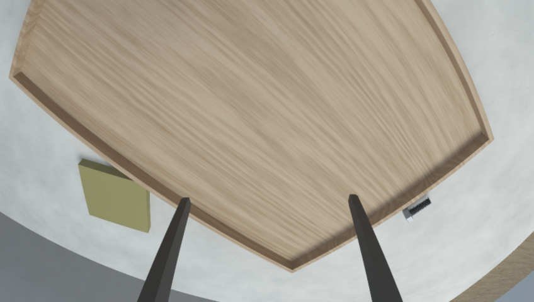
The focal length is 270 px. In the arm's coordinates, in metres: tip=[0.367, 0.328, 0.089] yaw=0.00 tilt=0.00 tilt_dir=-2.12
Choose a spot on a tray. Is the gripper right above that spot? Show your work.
Tray: at (261, 107)
Going straight down, the gripper lands at: (269, 109)
Error right in the image ≈ -0.006 m
Error up in the image ≈ 0.002 m
Image right, in the arm's axes = (cos(yaw), sin(yaw)) = (cos(0.00), sin(0.00)) = (1.000, 0.000)
Image up, in the arm's axes = (-sin(yaw), cos(yaw)) = (0.000, 1.000)
Move = error right × image right + error up × image up = -0.006 × (1.000, 0.000) + 0.002 × (0.000, 1.000) = (-0.006, 0.002) m
Goal = tip + move = (0.367, 0.328) + (-0.006, 0.002) = (0.361, 0.330) m
Length of the move = √((-0.006)² + 0.002²) = 0.006 m
Lined up (within 0.02 m)? 0.006 < 0.02, so yes
